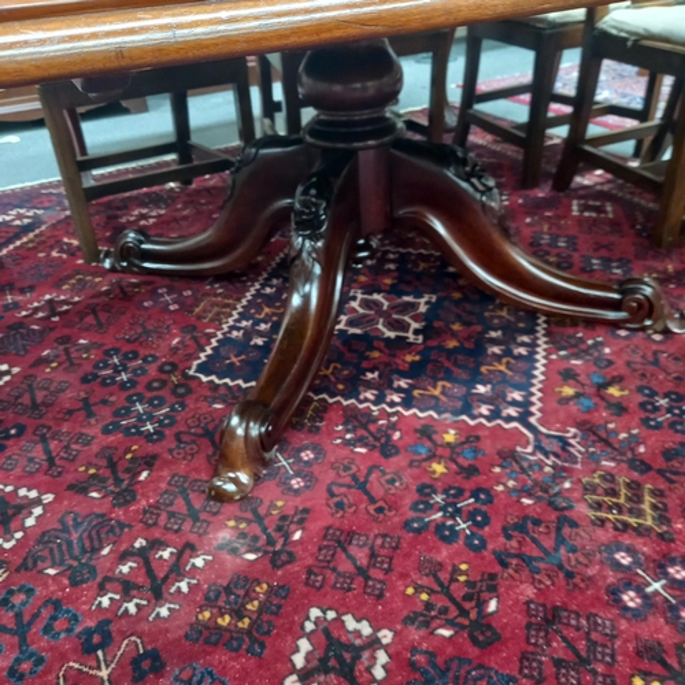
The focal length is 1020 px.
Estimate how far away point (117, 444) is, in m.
1.656
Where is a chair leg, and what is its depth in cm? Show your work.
Position in the image: (70, 174)
Opposite edges: (41, 86), (93, 263)
Apparent span = √((93 − 41)² + (263 − 86)²) = 184 px
Real span ≈ 37.5 cm
Depth = focal length × real span ÷ apparent span = 1020 × 37.5 ÷ 184 = 207.9 cm
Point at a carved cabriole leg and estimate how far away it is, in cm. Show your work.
Position in the image: (296, 328)
Opposite edges: (230, 500), (348, 155)
Apparent span = √((348 − 230)² + (500 − 155)²) = 365 px
Real span ≈ 60.1 cm
Depth = focal length × real span ÷ apparent span = 1020 × 60.1 ÷ 365 = 168.0 cm
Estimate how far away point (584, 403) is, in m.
1.682
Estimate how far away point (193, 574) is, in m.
1.463
